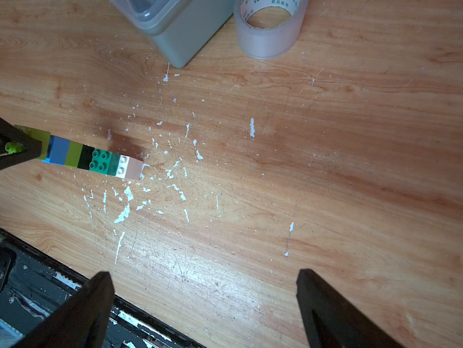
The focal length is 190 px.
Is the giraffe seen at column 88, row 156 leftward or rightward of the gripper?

Left.

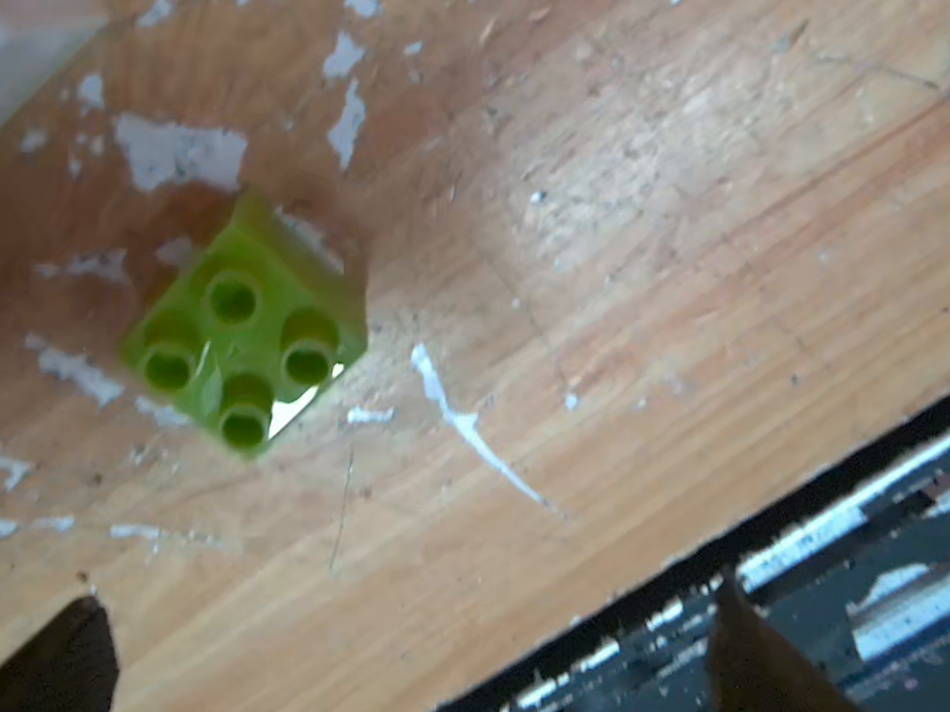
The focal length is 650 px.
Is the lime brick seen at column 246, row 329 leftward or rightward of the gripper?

Left.

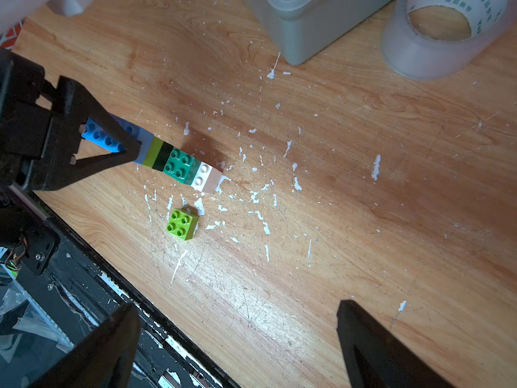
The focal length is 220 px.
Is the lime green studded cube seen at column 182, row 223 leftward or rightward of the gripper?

Left.

